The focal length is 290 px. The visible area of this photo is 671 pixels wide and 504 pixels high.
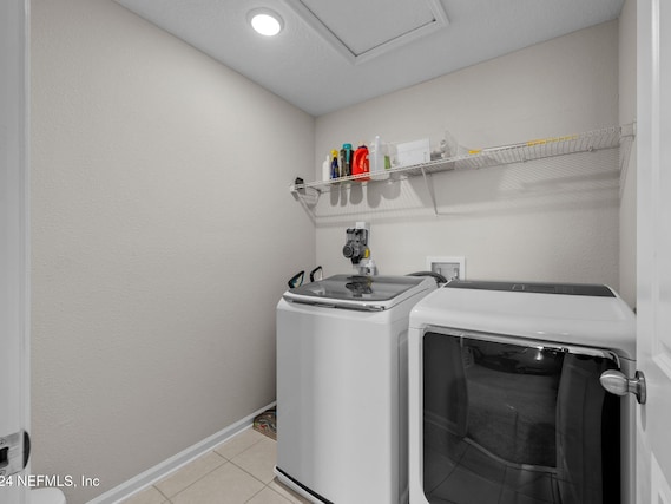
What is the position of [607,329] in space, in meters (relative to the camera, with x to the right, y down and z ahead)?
(0.84, 0.24, 0.85)

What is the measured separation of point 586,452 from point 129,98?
246 centimetres

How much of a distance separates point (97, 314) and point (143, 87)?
1.22 meters

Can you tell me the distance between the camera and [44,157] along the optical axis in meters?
1.31

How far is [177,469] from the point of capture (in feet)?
5.68

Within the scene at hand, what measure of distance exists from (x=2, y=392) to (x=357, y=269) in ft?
6.77

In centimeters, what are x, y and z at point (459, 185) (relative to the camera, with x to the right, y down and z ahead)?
(86, -46, 197)

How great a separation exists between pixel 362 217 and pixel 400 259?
0.48 metres

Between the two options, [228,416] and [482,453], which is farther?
[228,416]

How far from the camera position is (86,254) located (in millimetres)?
1434

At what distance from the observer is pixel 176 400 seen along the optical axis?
1.75 metres

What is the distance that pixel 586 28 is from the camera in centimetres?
156

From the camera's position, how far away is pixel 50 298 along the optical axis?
133 centimetres

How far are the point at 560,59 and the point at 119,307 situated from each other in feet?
9.15

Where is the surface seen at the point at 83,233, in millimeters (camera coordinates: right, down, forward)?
(-1189, -90, 1421)

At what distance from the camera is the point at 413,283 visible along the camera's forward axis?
5.22 feet

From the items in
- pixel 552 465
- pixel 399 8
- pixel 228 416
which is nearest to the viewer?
pixel 552 465

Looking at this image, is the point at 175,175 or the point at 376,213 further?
the point at 376,213

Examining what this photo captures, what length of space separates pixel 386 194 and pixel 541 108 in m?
1.11

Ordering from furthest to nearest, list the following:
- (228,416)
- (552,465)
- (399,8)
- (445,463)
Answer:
(228,416), (399,8), (445,463), (552,465)

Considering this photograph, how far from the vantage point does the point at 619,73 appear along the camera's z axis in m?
1.45

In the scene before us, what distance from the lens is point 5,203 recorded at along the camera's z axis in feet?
1.48

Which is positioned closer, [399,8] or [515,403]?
[515,403]
